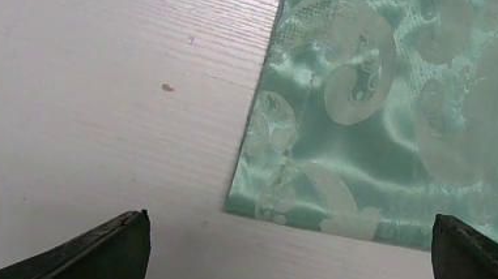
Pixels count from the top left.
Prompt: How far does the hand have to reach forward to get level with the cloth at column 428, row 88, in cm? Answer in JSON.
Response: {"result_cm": 14.9}

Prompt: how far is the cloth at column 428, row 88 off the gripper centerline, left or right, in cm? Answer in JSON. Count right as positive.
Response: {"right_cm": 7.7}

